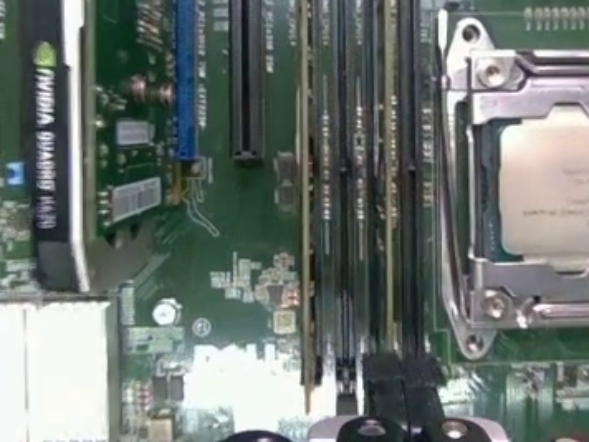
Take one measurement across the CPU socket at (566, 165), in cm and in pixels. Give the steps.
Actual span ≈ 8.3 cm
Opposite edges: (566, 50), (566, 325)
Apparent span = 325 - 50 = 275 px
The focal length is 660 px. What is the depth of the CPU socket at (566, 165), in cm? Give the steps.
Distance from the camera = focal length × actual span / apparent span = 660 × 8.3 / 275 = 19.9 cm
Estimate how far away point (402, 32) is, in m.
0.199
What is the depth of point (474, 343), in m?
0.200
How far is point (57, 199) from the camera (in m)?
0.128
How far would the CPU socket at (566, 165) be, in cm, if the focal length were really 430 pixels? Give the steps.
Distance from the camera = focal length × actual span / apparent span = 430 × 8.3 / 275 = 13.0 cm
